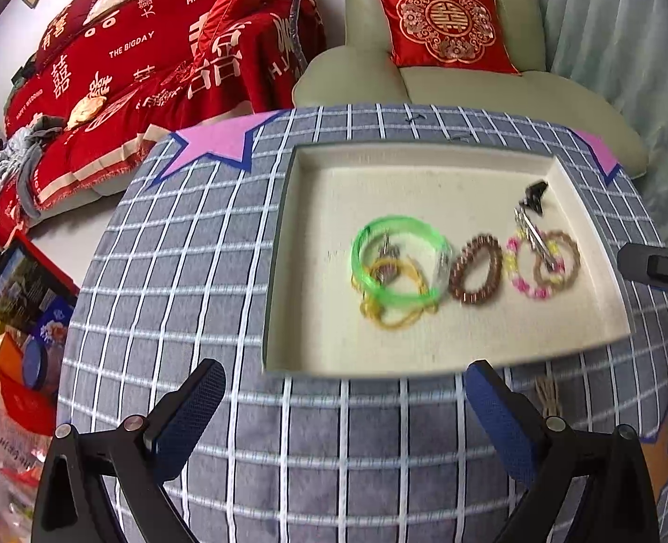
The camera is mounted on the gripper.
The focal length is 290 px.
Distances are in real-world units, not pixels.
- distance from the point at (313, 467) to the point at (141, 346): 17.8 centimetres
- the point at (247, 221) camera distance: 26.6 centimetres
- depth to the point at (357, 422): 17.2 centimetres
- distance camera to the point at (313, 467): 15.9 centimetres
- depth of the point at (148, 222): 28.7 centimetres
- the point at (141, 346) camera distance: 21.2 centimetres
